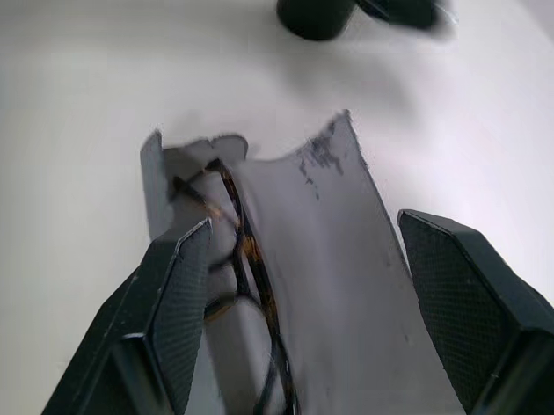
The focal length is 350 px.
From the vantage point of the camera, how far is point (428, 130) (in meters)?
0.264

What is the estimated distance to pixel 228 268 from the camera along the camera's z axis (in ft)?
0.593

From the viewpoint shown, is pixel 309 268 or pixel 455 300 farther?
pixel 309 268

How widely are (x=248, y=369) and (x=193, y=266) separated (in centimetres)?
9.8

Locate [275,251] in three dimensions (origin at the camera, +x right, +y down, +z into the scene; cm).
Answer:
(-0.1, 2.4, 19.1)

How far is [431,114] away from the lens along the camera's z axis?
0.274 meters

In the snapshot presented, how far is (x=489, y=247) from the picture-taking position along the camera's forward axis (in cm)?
7.3

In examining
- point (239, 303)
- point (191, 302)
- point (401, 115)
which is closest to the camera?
point (191, 302)

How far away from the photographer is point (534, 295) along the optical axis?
62 millimetres

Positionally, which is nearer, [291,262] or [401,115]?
[291,262]

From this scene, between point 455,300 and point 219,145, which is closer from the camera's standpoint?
point 455,300

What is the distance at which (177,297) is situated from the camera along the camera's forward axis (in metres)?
0.070

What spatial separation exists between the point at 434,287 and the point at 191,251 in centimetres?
5.9

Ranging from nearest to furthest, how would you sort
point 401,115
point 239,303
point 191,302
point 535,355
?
point 535,355 → point 191,302 → point 239,303 → point 401,115

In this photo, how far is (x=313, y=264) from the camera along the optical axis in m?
0.190

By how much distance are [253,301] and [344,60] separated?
20.8 centimetres

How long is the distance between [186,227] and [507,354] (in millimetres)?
71

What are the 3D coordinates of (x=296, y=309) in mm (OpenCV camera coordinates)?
(10, 52, 178)

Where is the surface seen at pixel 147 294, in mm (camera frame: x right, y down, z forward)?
(-24, 16, 64)

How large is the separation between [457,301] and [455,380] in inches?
0.68

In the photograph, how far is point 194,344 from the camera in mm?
79

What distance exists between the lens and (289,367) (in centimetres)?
16.4
